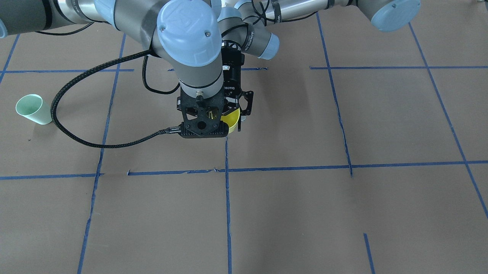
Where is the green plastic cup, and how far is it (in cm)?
(35, 109), 82.2 cm
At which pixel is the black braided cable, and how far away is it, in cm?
(172, 129), 44.6 cm
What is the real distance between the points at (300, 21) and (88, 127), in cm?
91.9
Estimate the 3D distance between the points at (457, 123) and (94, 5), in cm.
114.5
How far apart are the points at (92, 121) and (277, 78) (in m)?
0.667
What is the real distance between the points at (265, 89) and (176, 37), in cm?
68.0
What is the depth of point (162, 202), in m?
0.785
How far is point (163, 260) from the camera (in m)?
0.724
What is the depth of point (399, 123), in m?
0.930
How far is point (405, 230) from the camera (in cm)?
78.1
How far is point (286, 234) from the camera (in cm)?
76.1
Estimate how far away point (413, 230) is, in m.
0.781
